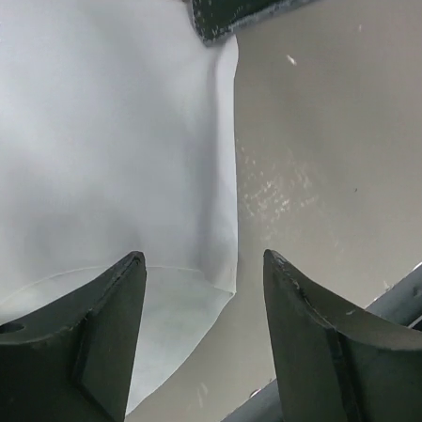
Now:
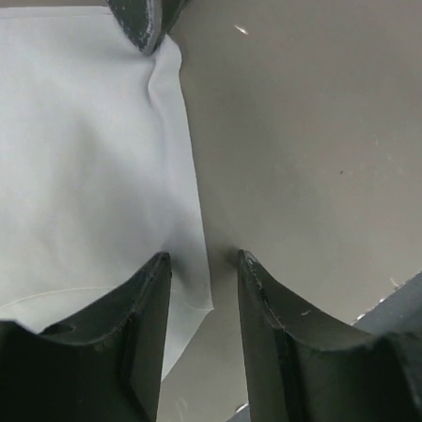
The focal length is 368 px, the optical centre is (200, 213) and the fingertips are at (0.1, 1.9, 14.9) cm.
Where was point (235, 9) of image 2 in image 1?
[290, 42]
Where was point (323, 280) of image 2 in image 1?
[332, 279]
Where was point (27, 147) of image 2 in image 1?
[78, 123]
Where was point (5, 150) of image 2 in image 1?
[54, 124]
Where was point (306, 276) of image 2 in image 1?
[318, 275]
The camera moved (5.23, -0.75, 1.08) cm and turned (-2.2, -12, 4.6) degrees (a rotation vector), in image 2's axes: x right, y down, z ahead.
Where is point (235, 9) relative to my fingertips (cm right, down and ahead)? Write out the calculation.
Match in image 1: (290, 42)
Lens distortion: small
Corrected for the turn = (290, 42) rotated by (2.2, 12, -4.6) degrees = (364, 0)
Shift in x = 364 − 235 = 129 px
Pixels from centre = 364 − 200 = 164 px
Depth = (focal length × move right − pixels from centre × move ahead) / shift = (368 × 5.23 − 164 × 1.08) / 129 = (1924.64 − 177.12) / 129 = 1747.52 / 129 = 13.5 cm
Right of the camera = (x − centre x) × depth / focal length = (235 − 200) × 13.5 / 368 = 1.3 cm
Down from the camera = (y − centre y) × depth / focal length = (9 − 213) × 13.5 / 368 = -7.5 cm
From the fingertips = (right, down, depth) − fingertips = (1.3, -7.5, 13.5) − (0.1, 1.9, 14.9) = (1.2, -9.4, -1.4) cm
If I closed now, would that point be between the fingertips? no
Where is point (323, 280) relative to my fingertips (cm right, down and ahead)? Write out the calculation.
Match in image 1: (332, 279)
Lens distortion: small
Corrected for the turn = (332, 279) rotated by (2.2, 12, -4.6) degrees = (431, 256)
Shift in x = 431 − 323 = 108 px
Pixels from centre = 431 − 200 = 231 px
Depth = (focal length × move right − pixels from centre × move ahead) / shift = (368 × 5.23 − 231 × 1.08) / 108 = (1924.64 − 249.48) / 108 = 1675.16 / 108 = 15.5 cm
Right of the camera = (x − centre x) × depth / focal length = (323 − 200) × 15.5 / 368 = 5.2 cm
Down from the camera = (y − centre y) × depth / focal length = (280 − 213) × 15.5 / 368 = 2.8 cm
From the fingertips = (right, down, depth) − fingertips = (5.2, 2.8, 15.5) − (0.1, 1.9, 14.9) = (5.1, 0.9, 0.6) cm
If I closed now, would that point be between the fingertips? no
